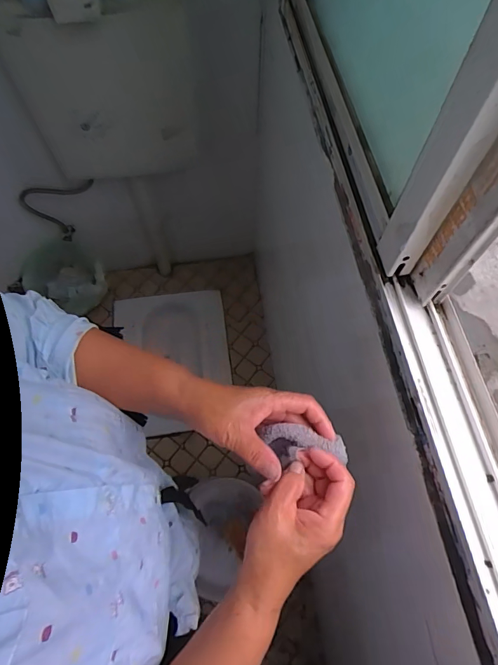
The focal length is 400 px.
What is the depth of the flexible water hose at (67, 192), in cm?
132.8
